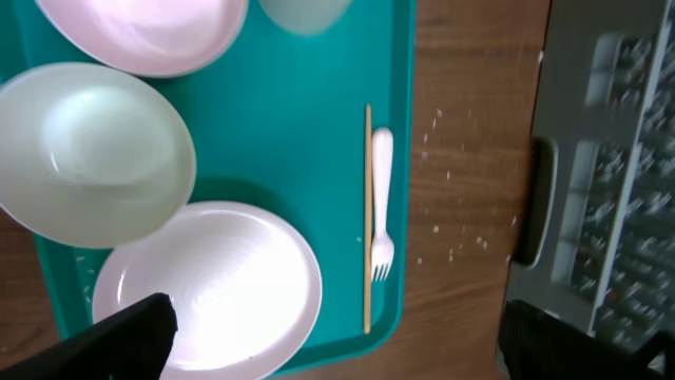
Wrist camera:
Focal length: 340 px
Q: how much to nudge the hand left or right for the plate located at x=228, y=259
Round it.
A: 10cm to the left
Q: Within 3cm, is the end effector aimed at the teal tray located at x=270, y=106?
A: no
Q: How far is the plate located at x=228, y=259 in front of your fingers, counting only the gripper's forward direction? Round it.
A: 18cm
